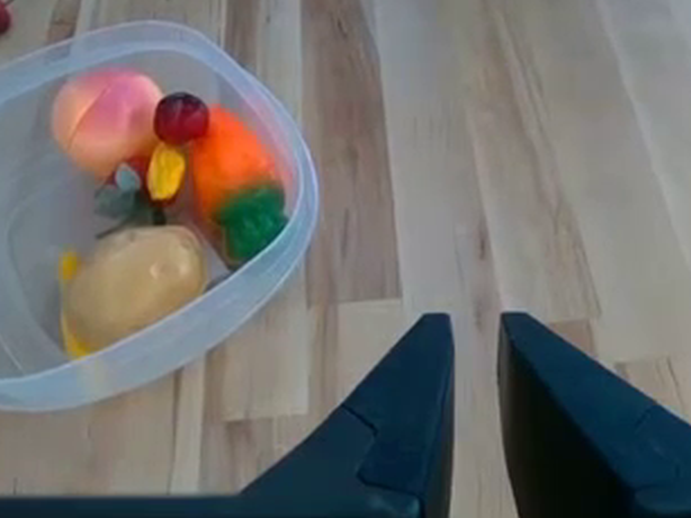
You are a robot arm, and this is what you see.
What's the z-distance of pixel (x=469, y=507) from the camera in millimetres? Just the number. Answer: 284
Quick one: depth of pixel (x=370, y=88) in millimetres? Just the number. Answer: 399
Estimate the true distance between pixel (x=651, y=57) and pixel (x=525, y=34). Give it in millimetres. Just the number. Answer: 73
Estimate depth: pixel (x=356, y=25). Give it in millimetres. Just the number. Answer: 426
